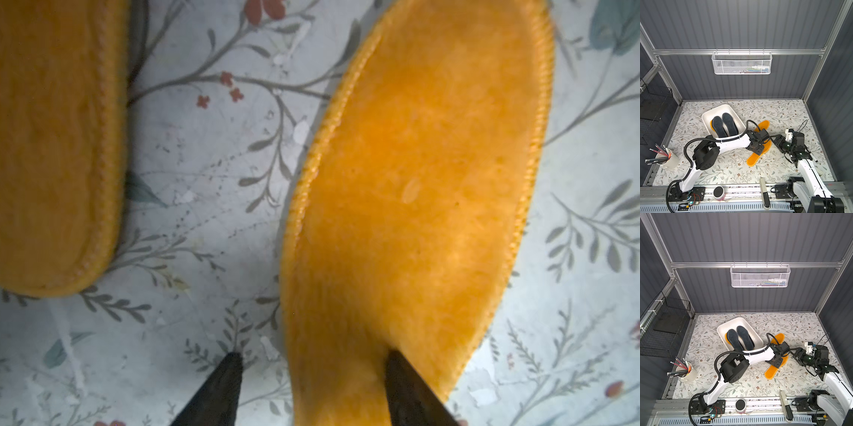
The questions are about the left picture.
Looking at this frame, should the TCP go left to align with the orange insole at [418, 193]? nope
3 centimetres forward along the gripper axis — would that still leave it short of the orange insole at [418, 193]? nope
